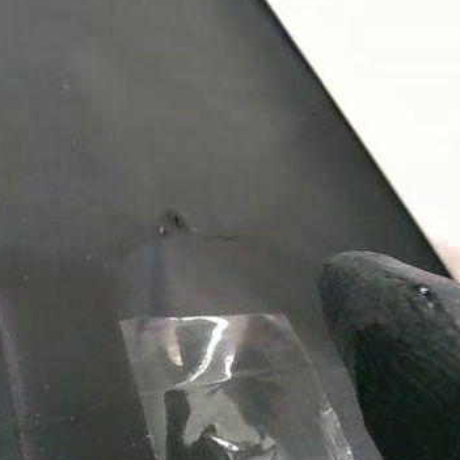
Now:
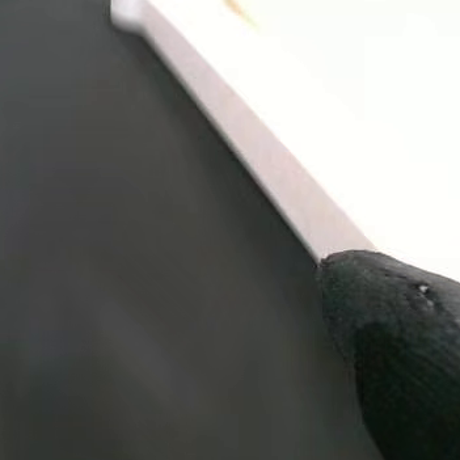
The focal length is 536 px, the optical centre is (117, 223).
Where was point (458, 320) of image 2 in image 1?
on the gripper
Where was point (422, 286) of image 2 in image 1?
on the gripper
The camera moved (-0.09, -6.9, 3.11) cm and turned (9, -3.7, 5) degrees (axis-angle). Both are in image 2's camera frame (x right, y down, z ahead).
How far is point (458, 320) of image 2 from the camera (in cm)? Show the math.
In image 1: it moves with the camera, so can't triangulate
Depth ≈ 6.8 cm
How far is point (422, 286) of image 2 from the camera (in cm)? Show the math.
In image 1: it moves with the camera, so can't triangulate
Depth ≈ 7.5 cm
